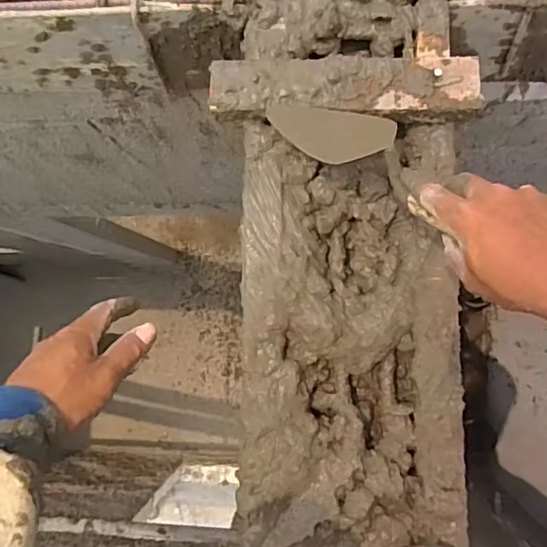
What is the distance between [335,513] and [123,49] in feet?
1.850

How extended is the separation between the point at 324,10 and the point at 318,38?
0.099 feet

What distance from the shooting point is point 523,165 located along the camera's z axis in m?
1.273

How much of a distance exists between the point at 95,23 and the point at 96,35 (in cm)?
2.7

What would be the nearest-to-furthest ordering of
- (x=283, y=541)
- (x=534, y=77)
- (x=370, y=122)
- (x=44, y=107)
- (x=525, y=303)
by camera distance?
(x=525, y=303), (x=370, y=122), (x=283, y=541), (x=534, y=77), (x=44, y=107)

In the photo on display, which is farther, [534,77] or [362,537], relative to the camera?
[534,77]

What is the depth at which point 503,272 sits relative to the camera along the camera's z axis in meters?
0.399

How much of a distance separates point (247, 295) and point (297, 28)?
28.9cm

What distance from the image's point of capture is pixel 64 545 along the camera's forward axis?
8.088ft

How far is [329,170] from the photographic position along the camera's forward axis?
0.579 metres

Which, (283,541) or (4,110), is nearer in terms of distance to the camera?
(283,541)

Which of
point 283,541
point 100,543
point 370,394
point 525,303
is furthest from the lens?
point 100,543

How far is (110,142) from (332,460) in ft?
2.516

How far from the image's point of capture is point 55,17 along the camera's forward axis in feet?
2.026

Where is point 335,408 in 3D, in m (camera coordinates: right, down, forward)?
(0.063, 0.133, 0.596)

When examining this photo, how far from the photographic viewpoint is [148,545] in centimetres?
250.8

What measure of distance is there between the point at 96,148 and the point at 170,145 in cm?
15.5

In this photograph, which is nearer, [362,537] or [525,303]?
[525,303]

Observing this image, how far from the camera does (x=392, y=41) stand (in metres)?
0.593

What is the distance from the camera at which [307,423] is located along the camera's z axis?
0.582 metres

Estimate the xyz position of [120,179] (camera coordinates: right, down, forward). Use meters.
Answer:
(-0.370, -0.233, 1.394)

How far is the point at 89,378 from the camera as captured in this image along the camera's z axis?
43.7cm

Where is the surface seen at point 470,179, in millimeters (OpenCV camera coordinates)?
(155, -75, 444)
